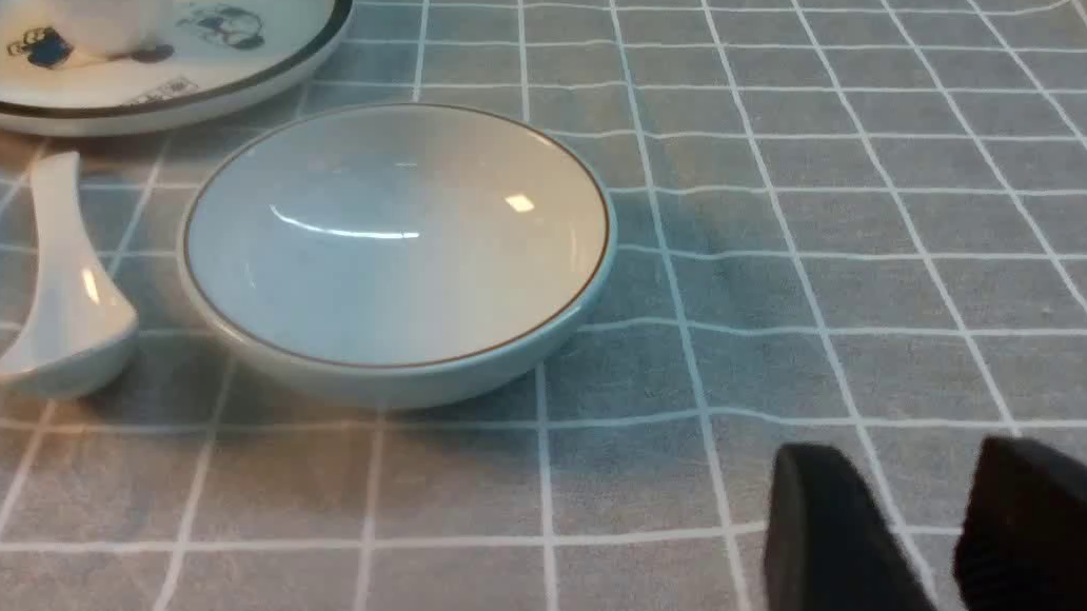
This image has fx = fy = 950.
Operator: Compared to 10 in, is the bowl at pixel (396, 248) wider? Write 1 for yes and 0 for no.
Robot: 0
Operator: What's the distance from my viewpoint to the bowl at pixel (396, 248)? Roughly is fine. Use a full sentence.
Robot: In this image, the depth of the bowl at pixel (396, 248) is roughly 32 cm.
